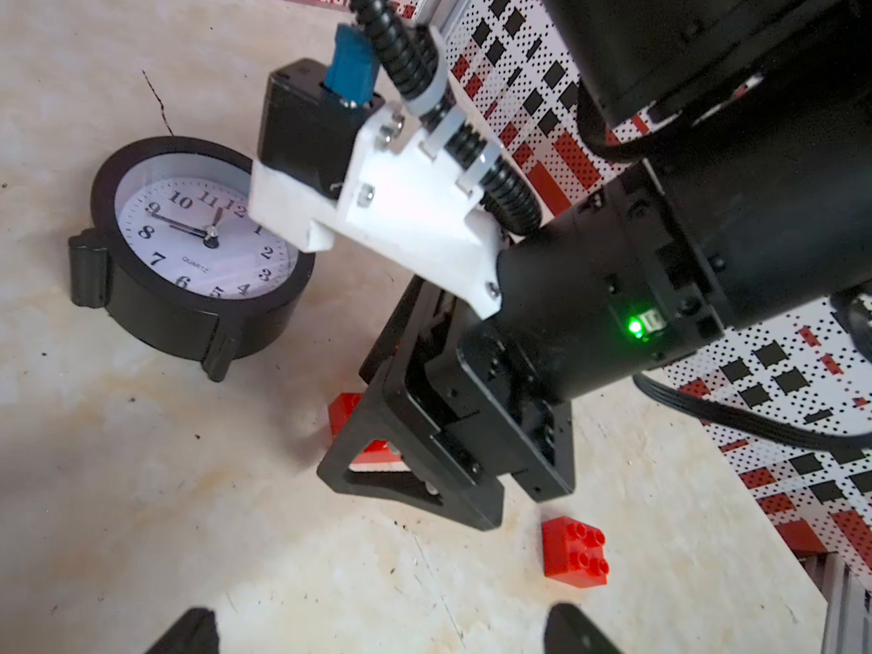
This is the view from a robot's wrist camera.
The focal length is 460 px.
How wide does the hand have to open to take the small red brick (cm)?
~3.7 cm.
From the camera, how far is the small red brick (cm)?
~27.0 cm.
